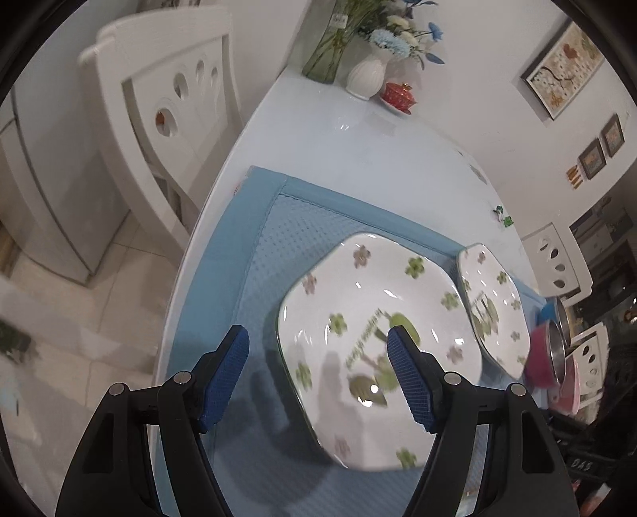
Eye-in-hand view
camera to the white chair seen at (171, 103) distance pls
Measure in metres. approx. 0.205 metres
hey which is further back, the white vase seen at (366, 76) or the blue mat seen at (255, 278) the white vase
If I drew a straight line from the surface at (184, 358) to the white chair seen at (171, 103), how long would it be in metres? approx. 0.276 metres
